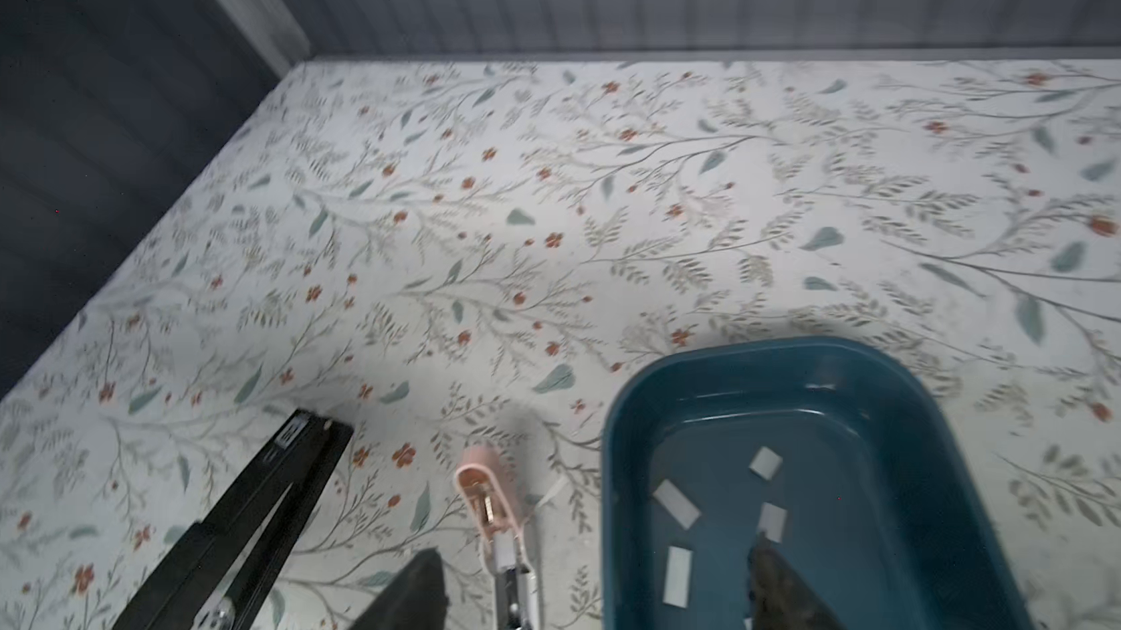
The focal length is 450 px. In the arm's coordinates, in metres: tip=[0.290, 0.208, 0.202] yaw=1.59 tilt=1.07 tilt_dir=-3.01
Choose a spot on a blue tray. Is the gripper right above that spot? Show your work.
Blue tray: pixel (626, 483)
Going straight down, the gripper lands at: (663, 613)
Offset right in the picture ≈ -0.013 m
Offset up in the picture ≈ 0.056 m
Picture right, in the arm's axes = (cos(yaw), sin(yaw)) = (cos(1.59), sin(1.59)) = (-0.019, 1.000)
Picture up, in the arm's axes = (-sin(yaw), cos(yaw)) = (-1.000, -0.019)
Move = offset right × picture right + offset up × picture up = -0.013 × (-0.019, 1.000) + 0.056 × (-1.000, -0.019) = (-0.056, -0.014) m
Goal = tip + move = (0.290, 0.208) + (-0.056, -0.014) = (0.234, 0.194) m
Length of the move = √((-0.056)² + (-0.014)²) = 0.058 m
Lined up (within 0.02 m)? 0.058 ≥ 0.02, so no
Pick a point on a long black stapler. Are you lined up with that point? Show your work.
Long black stapler: pixel (236, 531)
Going straight down, the gripper lands at: (663, 613)
Offset right in the picture ≈ -0.260 m
Offset up in the picture ≈ 0.044 m
Picture right, in the arm's axes = (cos(yaw), sin(yaw)) = (cos(1.59), sin(1.59)) = (-0.019, 1.000)
Picture up, in the arm's axes = (-sin(yaw), cos(yaw)) = (-1.000, -0.019)
Move = offset right × picture right + offset up × picture up = -0.260 × (-0.019, 1.000) + 0.044 × (-1.000, -0.019) = (-0.039, -0.261) m
Goal = tip + move = (0.290, 0.208) + (-0.039, -0.261) = (0.251, -0.053) m
Length of the move = √((-0.039)² + (-0.261)²) = 0.264 m
Lined up (within 0.02 m)? 0.264 ≥ 0.02, so no
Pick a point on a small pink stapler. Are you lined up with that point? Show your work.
Small pink stapler: pixel (500, 538)
Going straight down, the gripper lands at: (663, 613)
Offset right in the picture ≈ -0.091 m
Offset up in the picture ≈ 0.037 m
Picture right, in the arm's axes = (cos(yaw), sin(yaw)) = (cos(1.59), sin(1.59)) = (-0.019, 1.000)
Picture up, in the arm's axes = (-sin(yaw), cos(yaw)) = (-1.000, -0.019)
Move = offset right × picture right + offset up × picture up = -0.091 × (-0.019, 1.000) + 0.037 × (-1.000, -0.019) = (-0.035, -0.092) m
Goal = tip + move = (0.290, 0.208) + (-0.035, -0.092) = (0.255, 0.116) m
Length of the move = √((-0.035)² + (-0.092)²) = 0.098 m
Lined up (within 0.02 m)? 0.098 ≥ 0.02, so no
